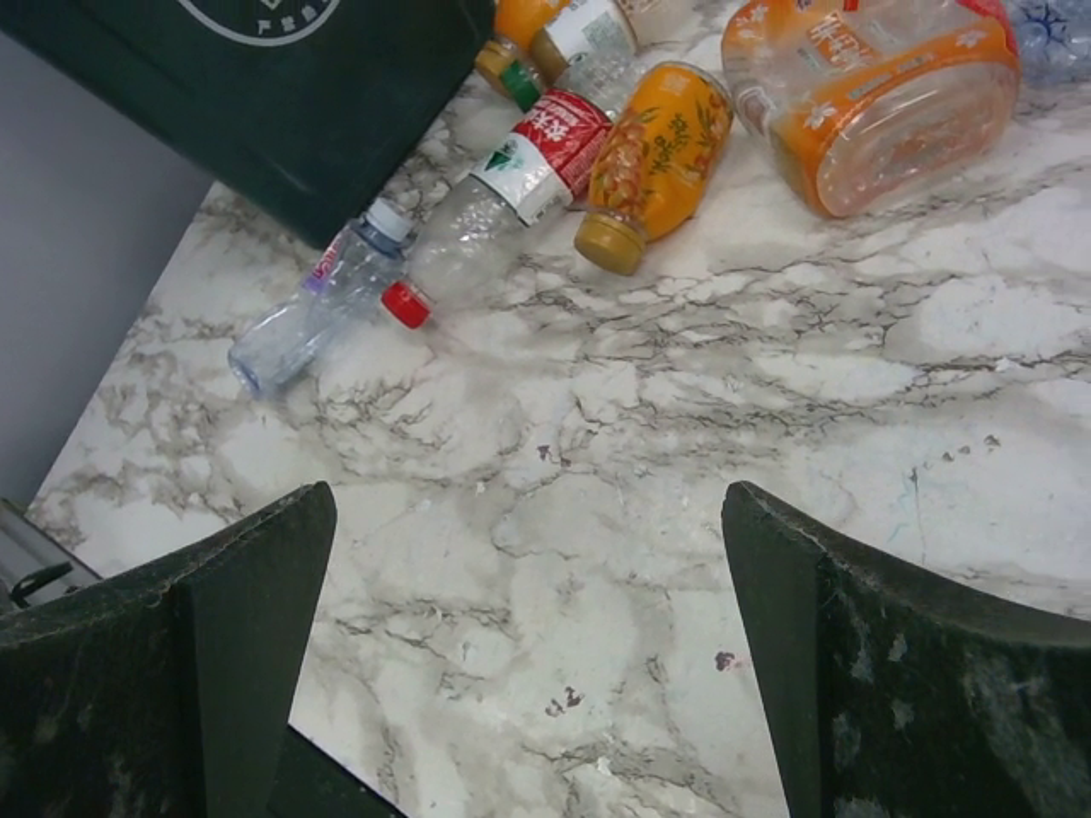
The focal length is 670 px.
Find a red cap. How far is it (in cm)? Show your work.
Location: (403, 302)
Opposite edges: (390, 288), (424, 322)
Size in pixels = √((424 - 390)² + (322 - 288)²) = 48 px
Actual size ≈ 3.1 cm
Depth = focal length × actual size / size in pixels = 670 × 3.1 / 48 = 43.3 cm
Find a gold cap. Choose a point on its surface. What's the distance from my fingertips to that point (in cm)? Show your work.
Where the fingertips would meet: pixel (524, 501), depth ≈ 14.9 cm
Gold cap: pixel (607, 242), depth ≈ 38.4 cm
Forward = object depth - fingertip depth = 38.4 - 14.9 = 23.5 cm
Right of the fingertips ≈ 3.8 cm
Down from the fingertips ≈ -11.8 cm
Straight-line distance = √(forward² + right² + down²) = √(23.5² + 3.8² + (-11.8)²) = 26.6 cm
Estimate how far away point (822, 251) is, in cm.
36.3
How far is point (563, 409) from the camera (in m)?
0.400
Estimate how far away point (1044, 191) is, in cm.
32.3
